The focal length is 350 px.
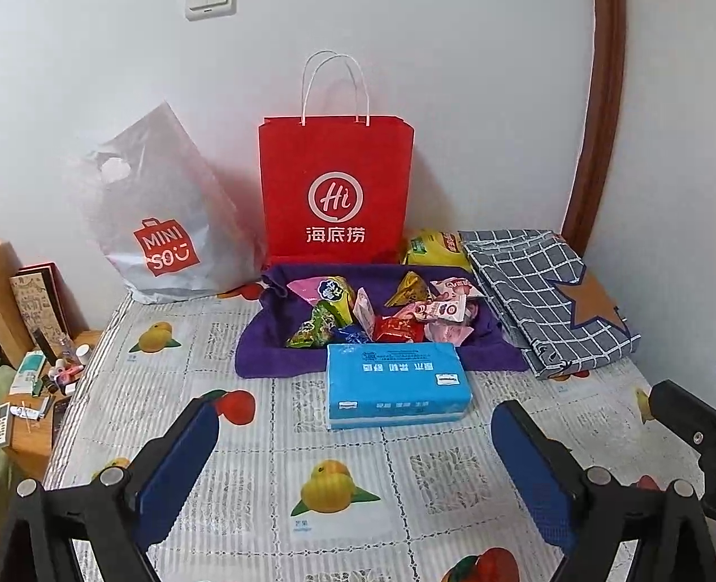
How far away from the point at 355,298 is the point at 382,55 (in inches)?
16.67

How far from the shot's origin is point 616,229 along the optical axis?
60.8 cm

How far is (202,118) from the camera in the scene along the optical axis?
516mm

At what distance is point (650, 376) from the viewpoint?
510 millimetres

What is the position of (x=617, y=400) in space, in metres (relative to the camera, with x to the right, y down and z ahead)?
(0.390, 0.159, 0.393)

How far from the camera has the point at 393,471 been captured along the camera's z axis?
32.6 centimetres

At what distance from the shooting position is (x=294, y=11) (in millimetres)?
436

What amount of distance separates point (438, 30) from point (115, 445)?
0.80 metres

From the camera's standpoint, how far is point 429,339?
1.604 feet

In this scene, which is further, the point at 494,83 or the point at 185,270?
the point at 494,83

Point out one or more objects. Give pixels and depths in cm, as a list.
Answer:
- blue tissue pack (398,386): 35.1 cm
- yellow packet (432,247): 63.2 cm
- purple cloth tray (259,349): 41.3 cm
- fruit-print tablecloth (338,485): 30.9 cm
- folded grey checked cloth (542,298): 55.4 cm
- red paper bag (335,185): 51.2 cm

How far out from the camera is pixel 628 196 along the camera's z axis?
1.828 ft

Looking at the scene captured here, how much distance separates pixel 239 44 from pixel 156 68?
157 mm

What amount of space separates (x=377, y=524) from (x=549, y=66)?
823 mm

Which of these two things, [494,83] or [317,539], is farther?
[494,83]

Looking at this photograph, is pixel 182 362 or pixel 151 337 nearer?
pixel 182 362

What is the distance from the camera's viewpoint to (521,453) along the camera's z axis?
8.6 centimetres

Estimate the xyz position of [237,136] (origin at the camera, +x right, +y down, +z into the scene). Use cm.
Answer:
(-21.2, -27.6, 54.8)
